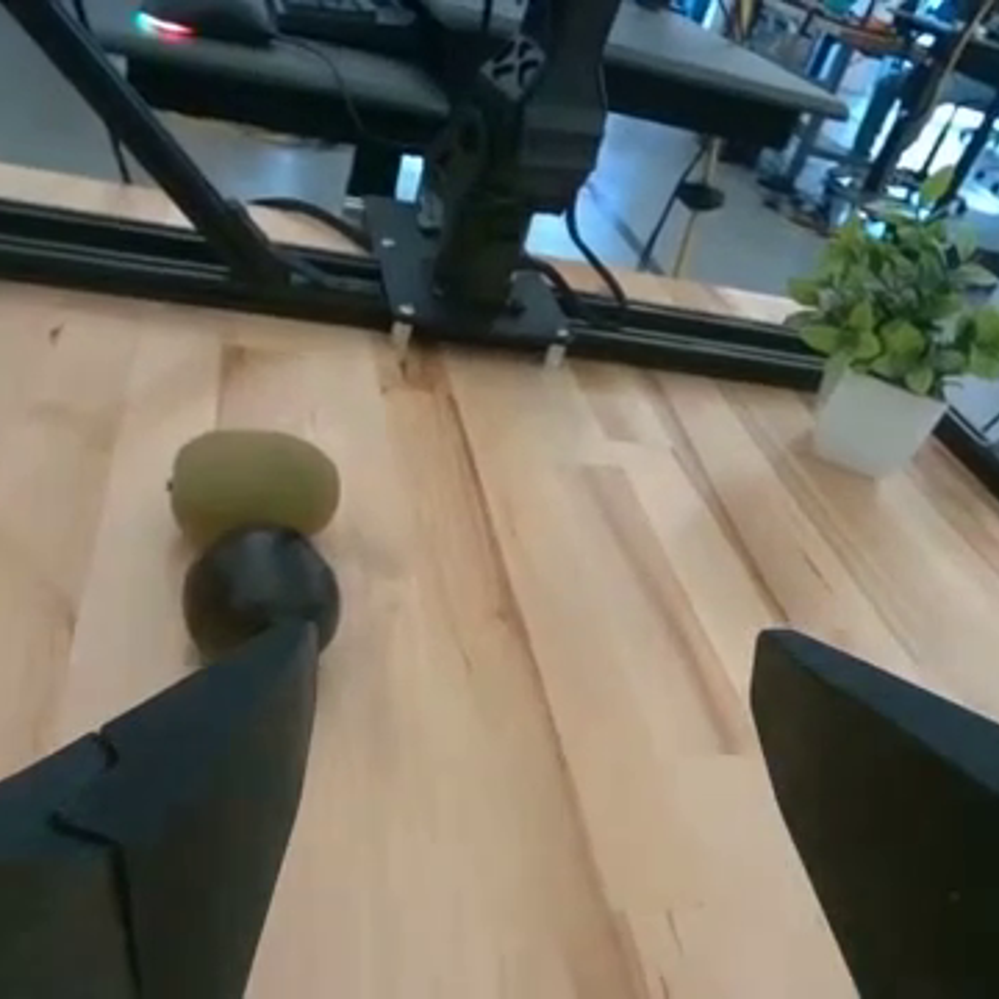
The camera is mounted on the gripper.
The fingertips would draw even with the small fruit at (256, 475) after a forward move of 10.1 in.
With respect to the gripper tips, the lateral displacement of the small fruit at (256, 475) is 3.9 in left.
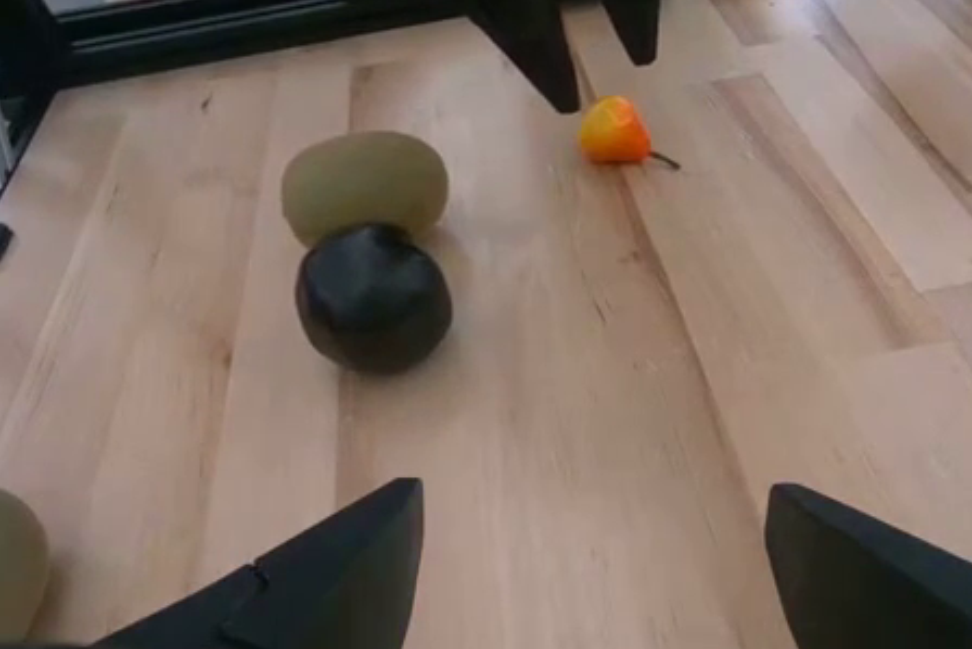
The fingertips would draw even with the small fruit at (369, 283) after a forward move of 5.9 in.
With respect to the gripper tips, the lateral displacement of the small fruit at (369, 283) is 2.8 in left.
